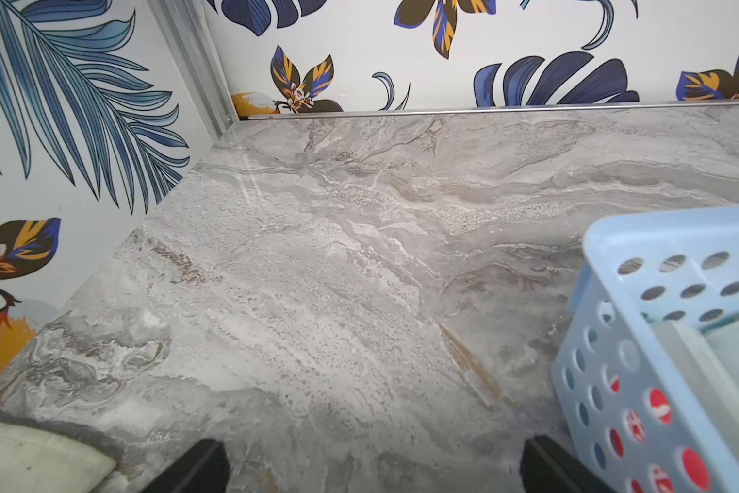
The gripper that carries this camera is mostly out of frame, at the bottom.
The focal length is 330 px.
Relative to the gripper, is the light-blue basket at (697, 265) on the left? No
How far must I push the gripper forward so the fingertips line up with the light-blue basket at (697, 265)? 46mm
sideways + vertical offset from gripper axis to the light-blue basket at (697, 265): 119mm right, then 36mm up
